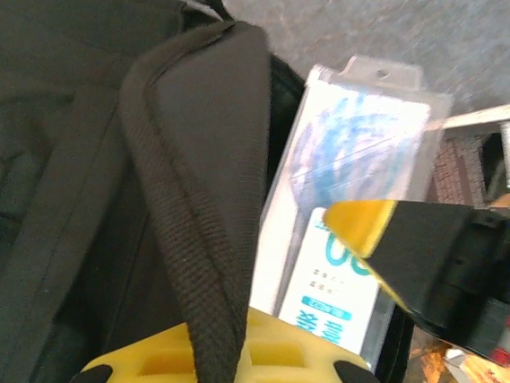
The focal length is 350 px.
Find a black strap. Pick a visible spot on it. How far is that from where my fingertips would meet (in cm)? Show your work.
Where the fingertips would meet: pixel (223, 322), depth ≈ 9.4 cm
Black strap: pixel (82, 173), depth ≈ 24.2 cm
Forward = object depth - fingertip depth = 24.2 - 9.4 = 14.8 cm
Right of the fingertips ≈ -9.5 cm
Down from the fingertips ≈ -4.7 cm
Total distance = sqrt(forward^2 + right^2 + down^2) = sqrt(14.8^2 + (-9.5)^2 + (-4.7)^2) = 18.2 cm
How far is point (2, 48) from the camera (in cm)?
26.7
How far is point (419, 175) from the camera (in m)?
0.209
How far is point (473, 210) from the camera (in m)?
0.171
